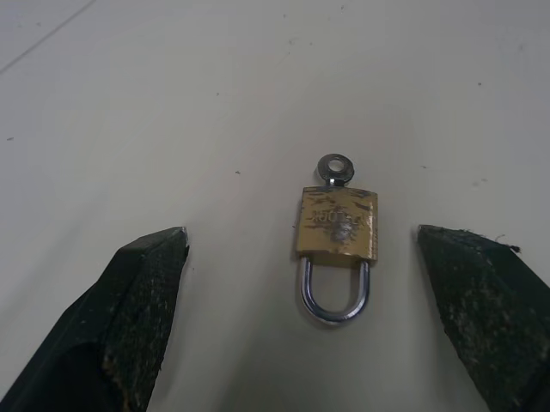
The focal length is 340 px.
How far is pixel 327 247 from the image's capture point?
9.0 cm

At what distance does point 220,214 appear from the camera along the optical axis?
0.365 feet

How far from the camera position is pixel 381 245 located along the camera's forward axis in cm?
10.4

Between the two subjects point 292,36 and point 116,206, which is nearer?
point 116,206

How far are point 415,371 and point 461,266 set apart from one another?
0.030 metres

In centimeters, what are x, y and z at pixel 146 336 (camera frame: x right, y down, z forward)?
(-2.7, 2.8, 7.2)

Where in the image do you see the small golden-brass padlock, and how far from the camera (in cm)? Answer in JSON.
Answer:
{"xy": [338, 226], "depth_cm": 9.3}

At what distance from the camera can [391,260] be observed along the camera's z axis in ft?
0.332

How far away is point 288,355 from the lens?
0.088 meters

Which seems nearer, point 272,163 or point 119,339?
point 119,339

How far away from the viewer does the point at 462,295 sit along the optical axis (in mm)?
76

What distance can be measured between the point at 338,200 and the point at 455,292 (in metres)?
0.038

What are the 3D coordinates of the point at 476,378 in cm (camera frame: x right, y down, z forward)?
(4.3, 3.6, 7.1)

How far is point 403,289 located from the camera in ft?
0.315

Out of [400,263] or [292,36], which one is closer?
[400,263]

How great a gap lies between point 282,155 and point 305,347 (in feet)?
0.212

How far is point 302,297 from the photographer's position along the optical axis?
9.5 centimetres

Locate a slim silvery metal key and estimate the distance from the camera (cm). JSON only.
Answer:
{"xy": [334, 166], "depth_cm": 11.2}

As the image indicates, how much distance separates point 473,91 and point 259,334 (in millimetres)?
121
